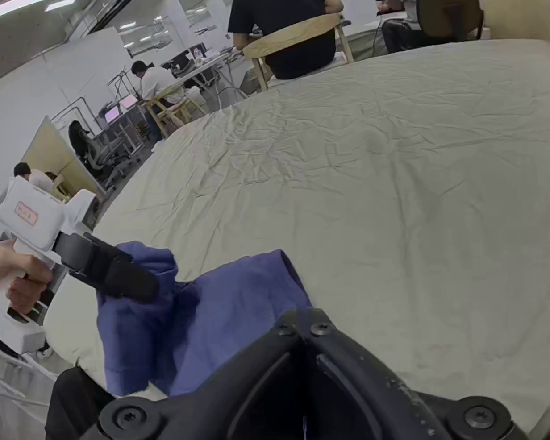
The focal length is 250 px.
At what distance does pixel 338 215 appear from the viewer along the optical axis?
0.350 metres

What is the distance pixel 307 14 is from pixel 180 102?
262.2 centimetres

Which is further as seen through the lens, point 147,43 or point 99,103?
point 147,43

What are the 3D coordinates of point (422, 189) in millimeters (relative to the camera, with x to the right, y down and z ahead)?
(202, -39, 305)

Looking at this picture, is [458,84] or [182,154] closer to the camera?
[458,84]

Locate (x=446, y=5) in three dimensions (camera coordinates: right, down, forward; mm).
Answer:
(815, -1064, 737)

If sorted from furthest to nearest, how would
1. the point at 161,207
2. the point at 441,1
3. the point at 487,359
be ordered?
the point at 441,1
the point at 161,207
the point at 487,359

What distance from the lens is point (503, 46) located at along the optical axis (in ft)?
1.653

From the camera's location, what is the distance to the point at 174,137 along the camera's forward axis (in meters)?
1.126

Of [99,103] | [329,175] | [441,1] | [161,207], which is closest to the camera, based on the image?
[329,175]

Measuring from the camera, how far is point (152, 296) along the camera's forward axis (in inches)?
9.68

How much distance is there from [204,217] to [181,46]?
26.425ft

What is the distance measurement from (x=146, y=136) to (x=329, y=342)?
16.930ft

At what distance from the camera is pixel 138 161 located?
3.502 m

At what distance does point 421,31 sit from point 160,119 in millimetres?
3211

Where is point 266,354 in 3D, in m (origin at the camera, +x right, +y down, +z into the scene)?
(-0.004, 0.043, 0.074)

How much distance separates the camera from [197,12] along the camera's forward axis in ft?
18.576

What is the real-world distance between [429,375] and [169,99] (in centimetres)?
358.1

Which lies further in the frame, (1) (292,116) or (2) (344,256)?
(1) (292,116)

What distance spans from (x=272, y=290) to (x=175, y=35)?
27.612ft

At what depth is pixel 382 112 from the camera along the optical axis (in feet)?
1.600

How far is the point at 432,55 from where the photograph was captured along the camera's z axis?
63.0cm

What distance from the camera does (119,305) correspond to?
8.92 inches
